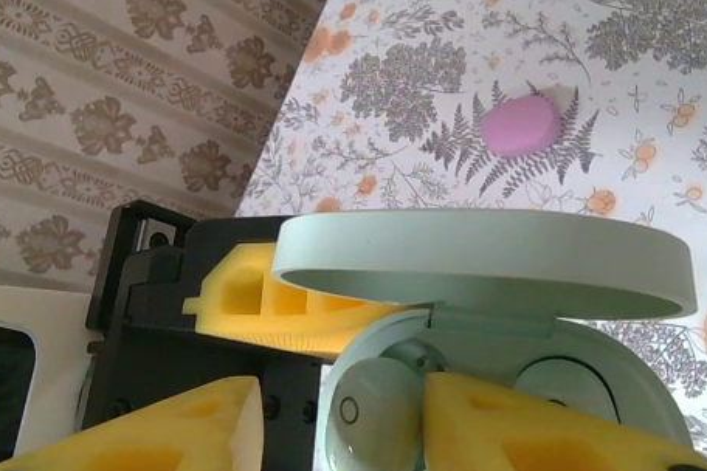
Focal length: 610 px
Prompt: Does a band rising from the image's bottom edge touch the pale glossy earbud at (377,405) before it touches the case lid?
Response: yes

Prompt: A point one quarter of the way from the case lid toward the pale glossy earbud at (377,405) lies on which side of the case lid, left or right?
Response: left

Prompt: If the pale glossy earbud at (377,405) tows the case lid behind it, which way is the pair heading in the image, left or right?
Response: left

